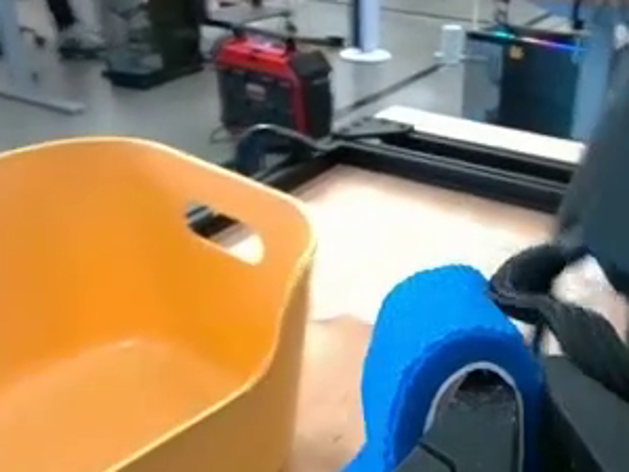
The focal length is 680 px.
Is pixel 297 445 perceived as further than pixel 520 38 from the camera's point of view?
No

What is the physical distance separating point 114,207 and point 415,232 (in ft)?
0.775

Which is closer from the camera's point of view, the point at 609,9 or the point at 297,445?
the point at 297,445

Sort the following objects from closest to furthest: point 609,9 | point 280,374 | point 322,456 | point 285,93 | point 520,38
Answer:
point 280,374 < point 322,456 < point 609,9 < point 520,38 < point 285,93

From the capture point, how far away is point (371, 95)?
339.3 centimetres

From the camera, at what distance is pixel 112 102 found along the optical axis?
357.7 cm

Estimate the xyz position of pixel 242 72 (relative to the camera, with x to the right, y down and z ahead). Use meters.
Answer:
(-0.267, -0.644, 2.846)

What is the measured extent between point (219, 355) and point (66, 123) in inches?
124.33

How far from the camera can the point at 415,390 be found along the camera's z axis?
9.3cm

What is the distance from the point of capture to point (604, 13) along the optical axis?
71.68 inches

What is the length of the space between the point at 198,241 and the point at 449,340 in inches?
11.27

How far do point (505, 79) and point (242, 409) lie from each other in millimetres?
2385

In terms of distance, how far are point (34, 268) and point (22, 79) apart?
365.9 cm

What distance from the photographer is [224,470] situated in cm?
28.5

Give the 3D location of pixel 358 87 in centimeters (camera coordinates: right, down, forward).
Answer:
(23.3, -74.6, 350.3)

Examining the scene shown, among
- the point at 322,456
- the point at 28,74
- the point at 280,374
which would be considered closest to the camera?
the point at 280,374

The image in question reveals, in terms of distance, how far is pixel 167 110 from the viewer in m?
3.422

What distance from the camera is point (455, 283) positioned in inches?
4.40

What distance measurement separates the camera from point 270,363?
27.7cm

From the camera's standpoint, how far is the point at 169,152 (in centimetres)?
36.8

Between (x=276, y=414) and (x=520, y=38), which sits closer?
(x=276, y=414)

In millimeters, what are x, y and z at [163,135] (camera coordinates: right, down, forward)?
(-628, -424, 3133)

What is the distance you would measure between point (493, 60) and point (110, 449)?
2365 mm
